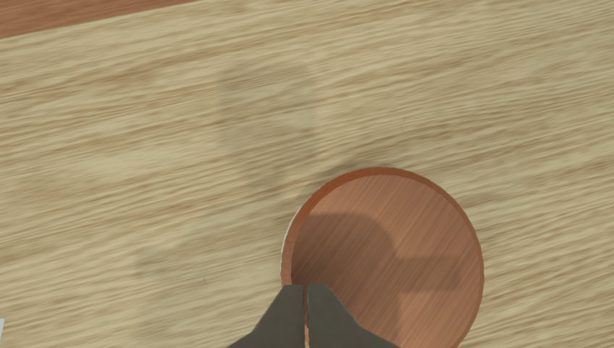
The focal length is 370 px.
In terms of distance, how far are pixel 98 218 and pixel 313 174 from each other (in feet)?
0.344

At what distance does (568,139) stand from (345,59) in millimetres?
127

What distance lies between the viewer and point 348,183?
0.153 meters

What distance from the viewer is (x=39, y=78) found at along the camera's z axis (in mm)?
185

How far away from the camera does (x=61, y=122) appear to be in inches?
7.20

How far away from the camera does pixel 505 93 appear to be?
201mm

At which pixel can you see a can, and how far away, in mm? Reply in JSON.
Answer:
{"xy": [389, 256], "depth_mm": 150}

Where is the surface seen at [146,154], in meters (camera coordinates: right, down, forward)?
(-0.079, -0.010, 0.184)

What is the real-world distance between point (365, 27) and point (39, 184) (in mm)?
181

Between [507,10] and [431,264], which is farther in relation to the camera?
[507,10]

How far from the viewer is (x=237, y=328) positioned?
17.6 centimetres

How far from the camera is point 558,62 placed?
20.6 cm

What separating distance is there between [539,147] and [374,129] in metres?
0.089

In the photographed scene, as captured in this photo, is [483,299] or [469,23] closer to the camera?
[483,299]

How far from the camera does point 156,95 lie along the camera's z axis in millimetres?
188

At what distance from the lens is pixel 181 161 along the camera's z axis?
18.4 cm

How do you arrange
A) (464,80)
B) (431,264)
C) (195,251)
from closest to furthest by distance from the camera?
(431,264) → (195,251) → (464,80)

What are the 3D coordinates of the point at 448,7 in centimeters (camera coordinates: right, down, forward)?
(7.8, -9.2, 20.6)
